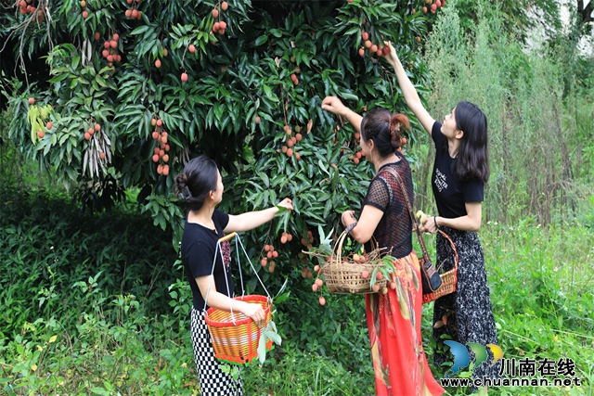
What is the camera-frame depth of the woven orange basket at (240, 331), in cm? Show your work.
Edges: (240, 296), (239, 364)
Real span across the line of sight ≈ 25.7 cm
Apparent span = √((240 - 239)² + (364 - 296)²) = 68 px
Focal length ≈ 590 px
Depth = focal length · real span / apparent span = 590 · 25.7 / 68 = 223.0 cm
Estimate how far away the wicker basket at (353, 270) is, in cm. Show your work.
Edges: (347, 228), (347, 294)
Real span across the line of sight ≈ 27.2 cm
Apparent span = 294 - 228 = 66 px
Depth = focal length · real span / apparent span = 590 · 27.2 / 66 = 243.2 cm
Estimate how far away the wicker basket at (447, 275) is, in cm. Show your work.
Edges: (442, 230), (424, 303)
Real span across the line of sight ≈ 38.2 cm
Apparent span = √((442 - 424)² + (303 - 230)²) = 75 px
Depth = focal length · real span / apparent span = 590 · 38.2 / 75 = 300.5 cm
